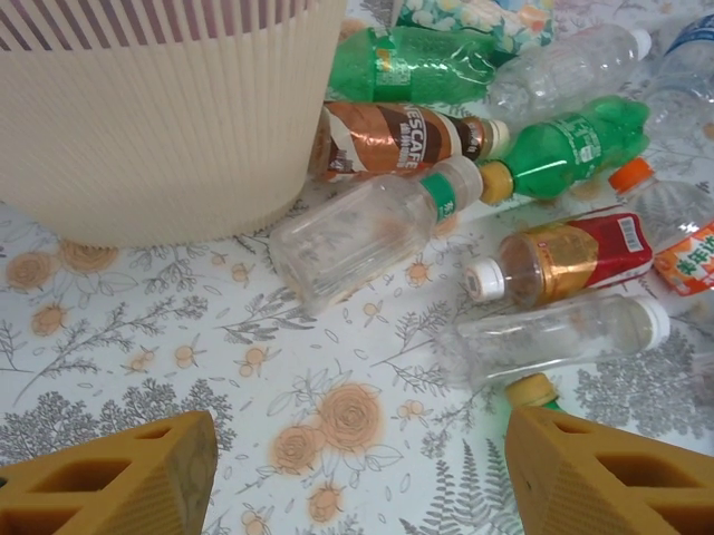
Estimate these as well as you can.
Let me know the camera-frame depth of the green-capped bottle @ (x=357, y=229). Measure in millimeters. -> 304 millimeters
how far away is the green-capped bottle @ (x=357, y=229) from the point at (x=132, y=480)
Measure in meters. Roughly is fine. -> 0.25 meters
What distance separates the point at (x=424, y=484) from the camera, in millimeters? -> 296 millimeters
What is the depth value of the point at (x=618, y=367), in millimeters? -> 345 millimeters
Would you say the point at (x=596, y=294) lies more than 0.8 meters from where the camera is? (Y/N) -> N
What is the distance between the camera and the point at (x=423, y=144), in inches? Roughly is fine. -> 13 inches
